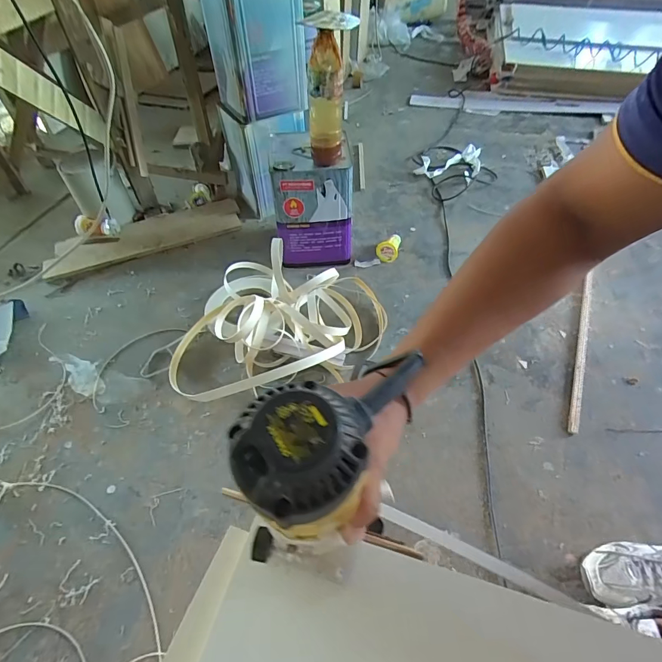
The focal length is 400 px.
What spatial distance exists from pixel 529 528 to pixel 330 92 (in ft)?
3.525

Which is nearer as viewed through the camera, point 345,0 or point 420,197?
point 420,197

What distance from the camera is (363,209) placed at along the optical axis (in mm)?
1568

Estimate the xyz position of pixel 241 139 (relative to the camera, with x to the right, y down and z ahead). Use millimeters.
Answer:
(-291, -621, 1304)

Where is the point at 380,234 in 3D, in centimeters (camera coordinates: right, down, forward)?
(18.4, -35.8, 148.6)

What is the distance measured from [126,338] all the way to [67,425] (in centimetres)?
28.4

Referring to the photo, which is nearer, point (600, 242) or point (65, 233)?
point (600, 242)

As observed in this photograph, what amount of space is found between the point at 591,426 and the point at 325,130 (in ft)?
3.304

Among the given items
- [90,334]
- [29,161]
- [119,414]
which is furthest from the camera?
[29,161]

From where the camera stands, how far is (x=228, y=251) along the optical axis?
1.390m

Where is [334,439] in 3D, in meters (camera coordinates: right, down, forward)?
(0.002, 0.056, 0.209)

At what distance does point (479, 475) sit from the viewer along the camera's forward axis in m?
0.907

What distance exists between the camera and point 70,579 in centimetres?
78.8

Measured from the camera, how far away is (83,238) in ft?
4.733

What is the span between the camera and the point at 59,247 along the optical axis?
144.2cm

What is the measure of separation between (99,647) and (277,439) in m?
0.819

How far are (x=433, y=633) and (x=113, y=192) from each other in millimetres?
1570

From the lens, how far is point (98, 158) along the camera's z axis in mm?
1279

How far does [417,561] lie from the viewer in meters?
0.356

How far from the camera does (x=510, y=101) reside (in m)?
2.212

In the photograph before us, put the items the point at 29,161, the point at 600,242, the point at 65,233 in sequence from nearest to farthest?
the point at 600,242 < the point at 65,233 < the point at 29,161

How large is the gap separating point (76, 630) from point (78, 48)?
1.532 meters
